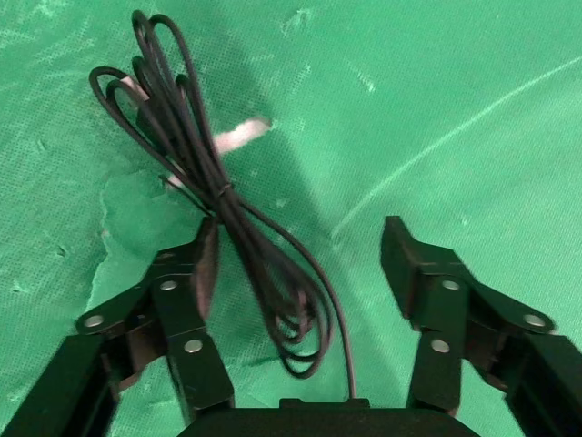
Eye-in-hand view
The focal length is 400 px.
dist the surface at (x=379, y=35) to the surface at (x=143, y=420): 18.7 centimetres.
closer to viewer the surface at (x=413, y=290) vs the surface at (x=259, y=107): The surface at (x=413, y=290).
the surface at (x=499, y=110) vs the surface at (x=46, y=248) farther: The surface at (x=499, y=110).
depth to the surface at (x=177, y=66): 15.2 centimetres.
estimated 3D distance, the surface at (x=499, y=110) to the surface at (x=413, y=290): 10.5 centimetres.
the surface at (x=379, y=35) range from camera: 16.7 centimetres.
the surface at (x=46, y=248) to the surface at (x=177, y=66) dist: 8.6 centimetres.
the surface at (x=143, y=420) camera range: 15.9 centimetres.
